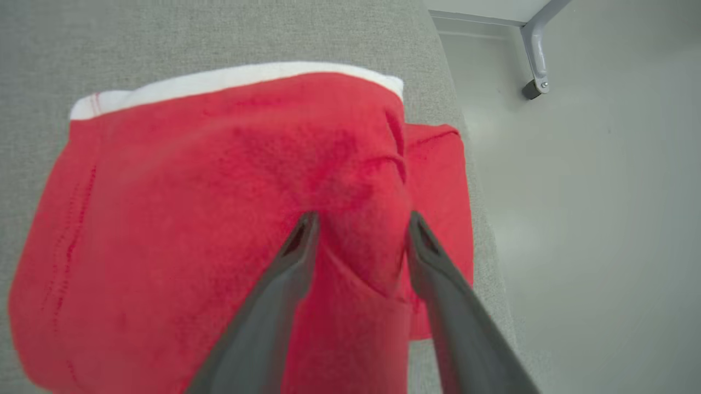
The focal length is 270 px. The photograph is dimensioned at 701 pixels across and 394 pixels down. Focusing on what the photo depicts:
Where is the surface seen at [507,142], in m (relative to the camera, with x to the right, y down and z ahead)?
(0.428, -0.145, 0.719)

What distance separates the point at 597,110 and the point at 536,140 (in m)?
0.30

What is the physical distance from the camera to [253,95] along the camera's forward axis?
0.483 ft

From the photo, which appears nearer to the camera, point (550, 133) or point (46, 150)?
point (46, 150)

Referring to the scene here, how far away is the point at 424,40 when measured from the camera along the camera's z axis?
10.15 inches

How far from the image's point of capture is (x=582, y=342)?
0.59 metres

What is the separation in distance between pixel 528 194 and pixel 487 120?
224mm

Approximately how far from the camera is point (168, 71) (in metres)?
0.18

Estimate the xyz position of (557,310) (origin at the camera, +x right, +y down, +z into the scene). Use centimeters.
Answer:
(49.2, 26.8, 61.9)

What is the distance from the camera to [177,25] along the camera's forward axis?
0.607 ft

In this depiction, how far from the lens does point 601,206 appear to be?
0.72 m

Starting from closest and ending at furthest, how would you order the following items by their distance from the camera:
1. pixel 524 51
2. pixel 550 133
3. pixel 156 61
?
pixel 156 61
pixel 550 133
pixel 524 51

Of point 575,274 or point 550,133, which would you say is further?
point 550,133

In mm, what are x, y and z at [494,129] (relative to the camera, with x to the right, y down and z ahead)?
(391, -178, 718)

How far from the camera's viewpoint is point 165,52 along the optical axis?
0.585ft

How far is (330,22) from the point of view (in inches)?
8.89

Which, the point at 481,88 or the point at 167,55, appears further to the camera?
the point at 481,88

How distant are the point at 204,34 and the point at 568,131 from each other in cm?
98.0

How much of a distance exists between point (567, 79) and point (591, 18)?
1.084 feet

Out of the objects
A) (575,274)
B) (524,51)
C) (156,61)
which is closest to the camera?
(156,61)

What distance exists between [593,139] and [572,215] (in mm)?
284

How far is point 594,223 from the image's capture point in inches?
27.66

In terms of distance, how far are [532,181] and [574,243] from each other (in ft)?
0.62
